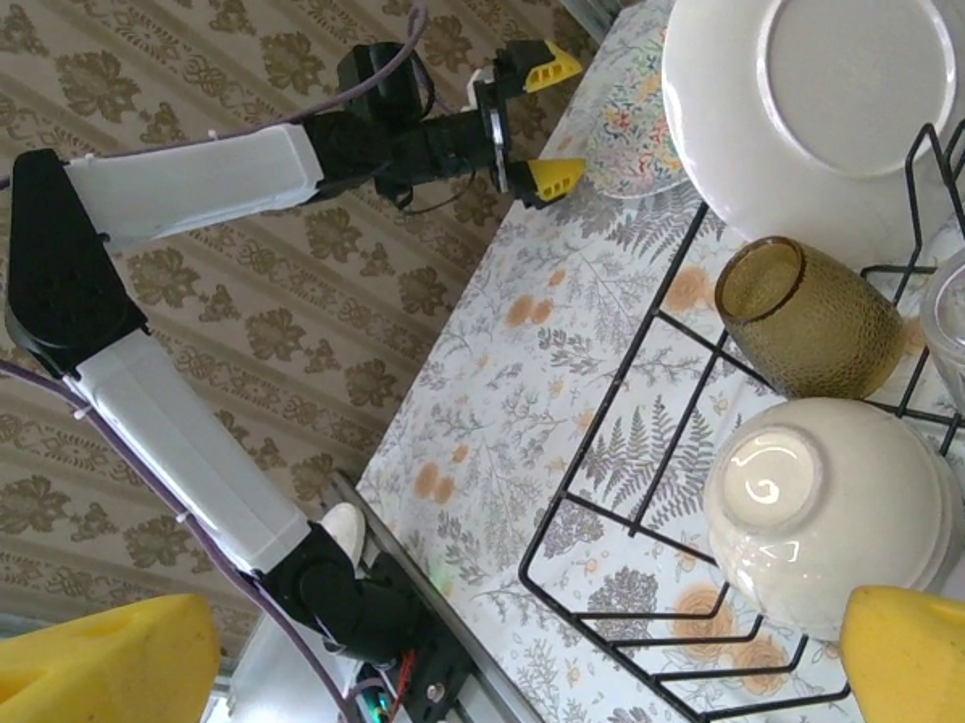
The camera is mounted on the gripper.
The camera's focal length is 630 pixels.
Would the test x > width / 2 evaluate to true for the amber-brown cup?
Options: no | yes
yes
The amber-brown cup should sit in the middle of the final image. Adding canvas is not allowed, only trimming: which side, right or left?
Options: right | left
left
